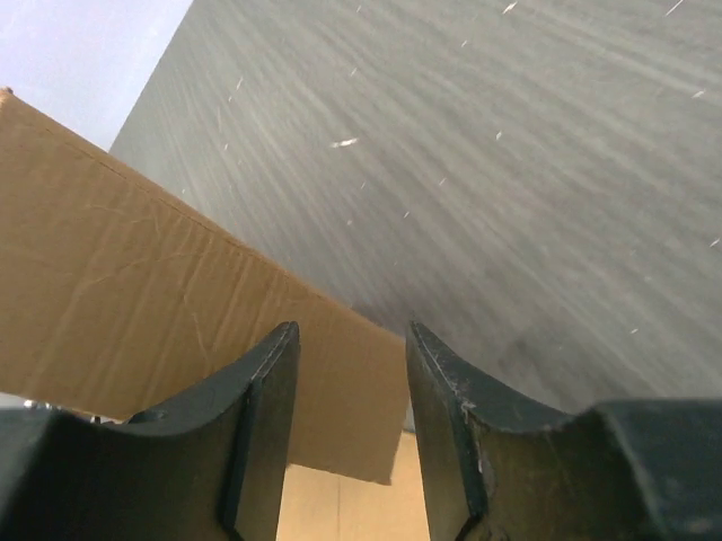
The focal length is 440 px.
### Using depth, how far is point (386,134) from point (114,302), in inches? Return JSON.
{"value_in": 8.0}

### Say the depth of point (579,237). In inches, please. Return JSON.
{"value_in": 7.3}

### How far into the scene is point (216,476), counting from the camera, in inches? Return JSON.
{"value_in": 2.6}

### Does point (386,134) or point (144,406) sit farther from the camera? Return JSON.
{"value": "point (386,134)"}

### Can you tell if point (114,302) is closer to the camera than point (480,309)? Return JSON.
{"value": true}

